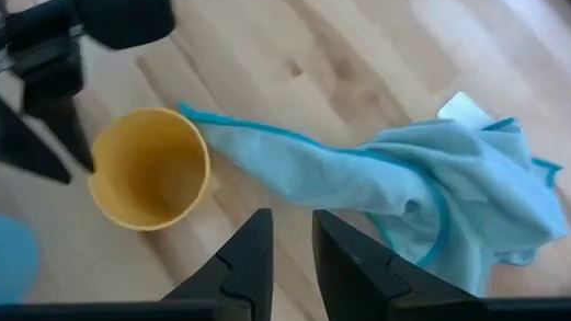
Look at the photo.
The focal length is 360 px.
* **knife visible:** nope
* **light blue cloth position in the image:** (412, 186)
